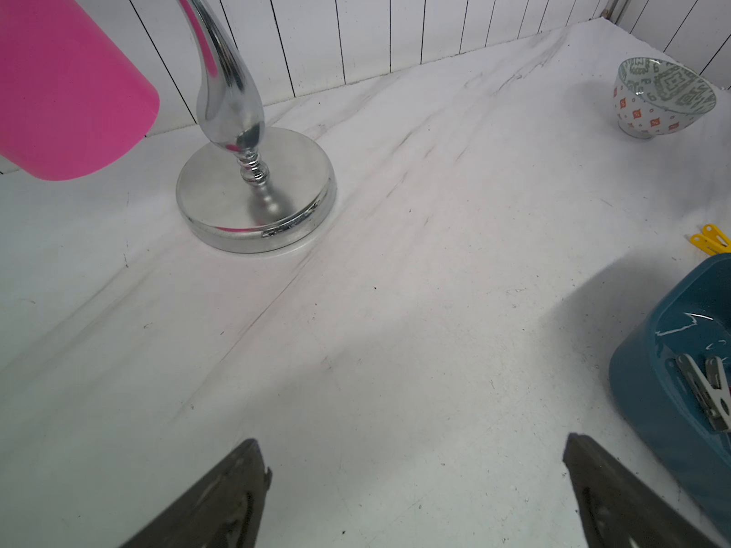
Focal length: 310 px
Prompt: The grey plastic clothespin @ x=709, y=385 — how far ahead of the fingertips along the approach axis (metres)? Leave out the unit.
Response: 0.120

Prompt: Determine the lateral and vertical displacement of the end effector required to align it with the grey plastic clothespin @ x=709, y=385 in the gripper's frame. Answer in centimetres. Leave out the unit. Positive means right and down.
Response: (24.5, 9.8)

